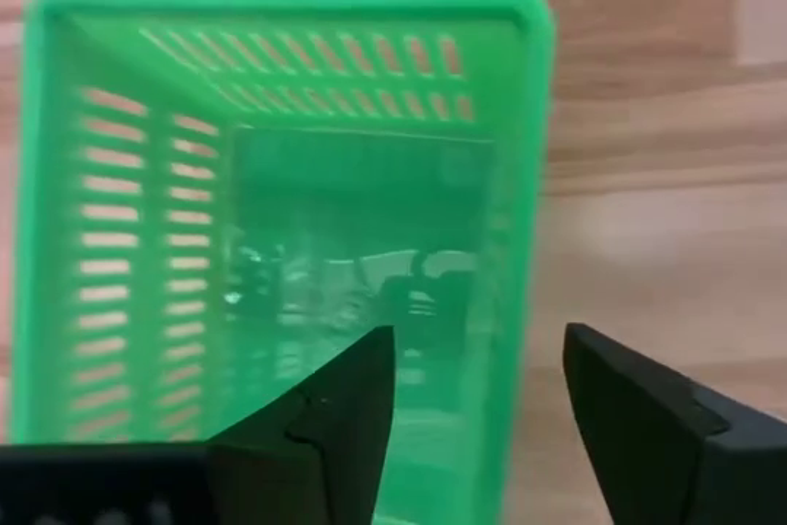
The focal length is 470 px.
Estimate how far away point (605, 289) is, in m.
0.14
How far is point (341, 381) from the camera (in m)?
0.07
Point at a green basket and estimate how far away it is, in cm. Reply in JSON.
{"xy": [283, 146], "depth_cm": 15.2}
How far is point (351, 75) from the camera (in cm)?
11.6
